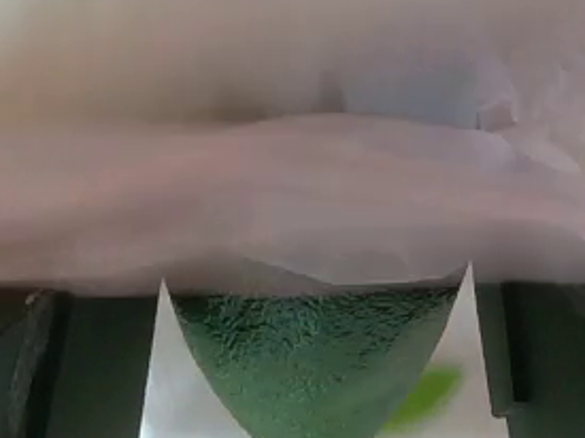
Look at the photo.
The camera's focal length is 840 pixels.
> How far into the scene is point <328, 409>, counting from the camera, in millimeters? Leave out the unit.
144
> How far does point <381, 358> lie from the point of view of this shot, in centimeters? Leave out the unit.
13.7
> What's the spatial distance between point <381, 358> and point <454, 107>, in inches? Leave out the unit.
2.8
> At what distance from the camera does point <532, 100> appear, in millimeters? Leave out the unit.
185
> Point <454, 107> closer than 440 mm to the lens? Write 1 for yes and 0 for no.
1
